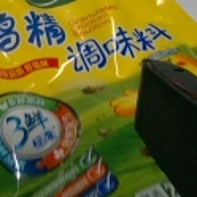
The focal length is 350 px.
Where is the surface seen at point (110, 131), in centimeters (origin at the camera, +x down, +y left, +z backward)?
(1.2, -0.4, -13.9)

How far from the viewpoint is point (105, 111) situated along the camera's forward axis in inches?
5.81

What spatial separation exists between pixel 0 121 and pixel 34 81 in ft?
0.10

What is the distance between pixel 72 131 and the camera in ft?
0.47

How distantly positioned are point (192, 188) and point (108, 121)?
2.40 inches

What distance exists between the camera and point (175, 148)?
0.296 ft

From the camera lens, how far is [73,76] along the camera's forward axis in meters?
0.17

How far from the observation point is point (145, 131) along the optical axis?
0.10 m

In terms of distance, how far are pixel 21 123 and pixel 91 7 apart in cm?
8.3

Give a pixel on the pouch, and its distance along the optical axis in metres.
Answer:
(53,70), 0.169 metres

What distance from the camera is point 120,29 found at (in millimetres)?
188

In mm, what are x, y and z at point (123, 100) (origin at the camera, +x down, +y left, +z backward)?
(1, -9, -153)

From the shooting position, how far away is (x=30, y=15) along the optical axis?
0.18 m

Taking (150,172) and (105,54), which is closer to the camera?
(150,172)

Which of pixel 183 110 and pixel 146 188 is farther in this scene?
pixel 146 188

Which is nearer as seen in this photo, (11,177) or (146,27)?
(11,177)

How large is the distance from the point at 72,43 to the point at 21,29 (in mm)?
27

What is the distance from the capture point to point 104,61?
7.03 inches
